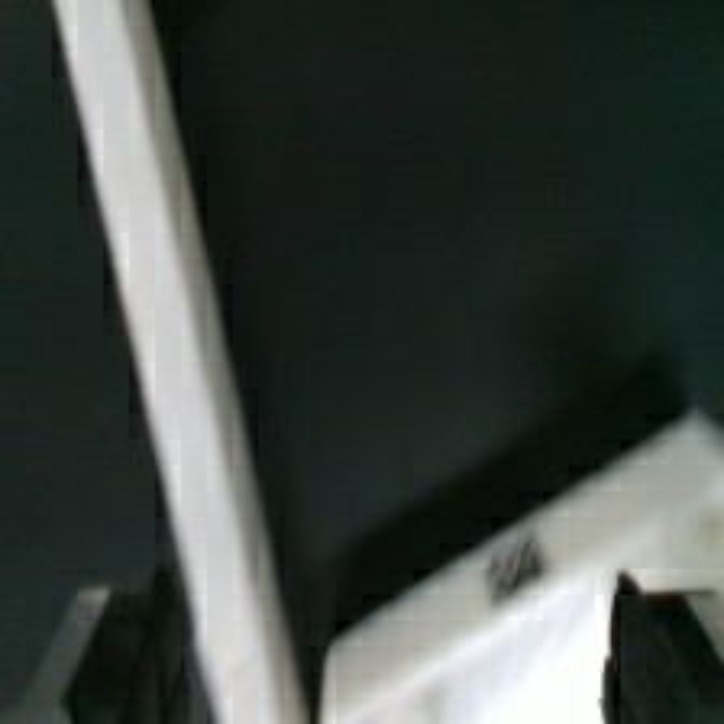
- depth at point (670, 240): 8.1 inches
- farther of point (412, 431) and point (163, 179): point (412, 431)
- distance from camera to point (88, 305): 8.1 inches
